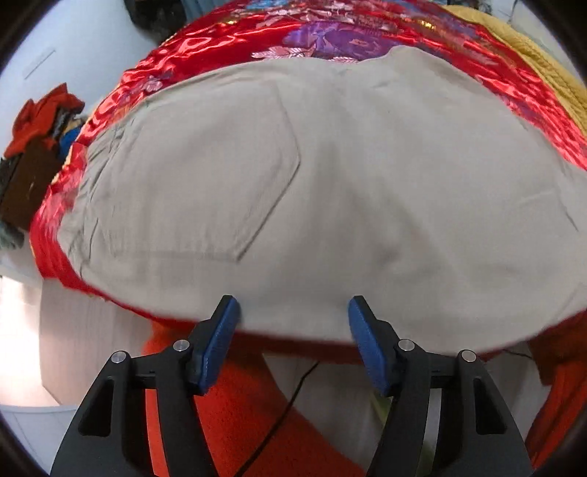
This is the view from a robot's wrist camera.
### What's the distance from my viewpoint to the spot at (276, 248)?
A) 176 millimetres B) 67 millimetres C) 41 millimetres D) 108 millimetres
D

### Estimate, in the real 3D scene, the distance from the spot at (328, 167) to the spot at (433, 215).
A) 65 millimetres B) 43 millimetres
A

### Give me the range from the camera to the spot at (197, 236).
A) 27 millimetres B) 56 millimetres C) 115 millimetres
C

### What's the camera's distance to the spot at (118, 243)?
A) 122 millimetres B) 72 millimetres
A

### Can you measure the spot at (144, 85) to the spot at (329, 240)?
A) 411 millimetres B) 206 millimetres
A

### How far apart, point to point, are the spot at (197, 236) and the spot at (118, 243)?
A) 34 millimetres B) 68 millimetres C) 17 millimetres D) 8 millimetres
B

### From this vantage point, how far off is the spot at (329, 240)?
A) 38 millimetres B) 107 millimetres C) 64 millimetres D) 180 millimetres
B

### is the spot at (144, 85) more distant from the lens than the spot at (433, 215)
A) Yes B) No
A

